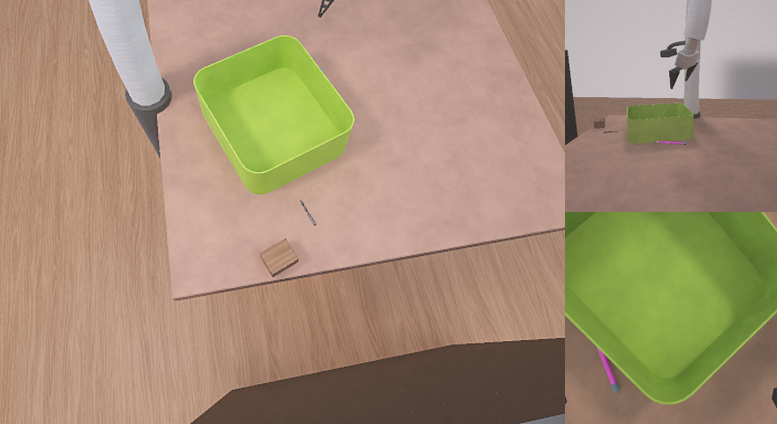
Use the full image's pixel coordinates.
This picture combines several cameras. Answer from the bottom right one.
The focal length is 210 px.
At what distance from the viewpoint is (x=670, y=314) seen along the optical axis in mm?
297

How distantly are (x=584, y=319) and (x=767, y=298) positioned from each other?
23.0 centimetres

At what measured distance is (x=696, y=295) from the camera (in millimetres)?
299

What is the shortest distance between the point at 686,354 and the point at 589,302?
15.3 centimetres

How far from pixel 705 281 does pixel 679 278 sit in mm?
39

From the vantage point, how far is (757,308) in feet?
0.886

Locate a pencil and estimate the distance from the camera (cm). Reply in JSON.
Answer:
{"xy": [609, 371], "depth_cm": 28.8}

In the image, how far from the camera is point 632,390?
0.297 meters

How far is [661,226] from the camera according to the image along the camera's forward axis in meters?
0.296

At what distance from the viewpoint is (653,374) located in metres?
0.290

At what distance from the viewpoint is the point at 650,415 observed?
0.980 feet

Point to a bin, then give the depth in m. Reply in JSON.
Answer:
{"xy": [663, 284], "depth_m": 0.296}

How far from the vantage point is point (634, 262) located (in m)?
0.294

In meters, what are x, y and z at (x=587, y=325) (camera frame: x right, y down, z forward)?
(-0.088, 0.008, 0.228)

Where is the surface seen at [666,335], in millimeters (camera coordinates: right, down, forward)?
(-7, 25, 296)

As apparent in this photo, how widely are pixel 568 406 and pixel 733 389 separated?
0.776ft
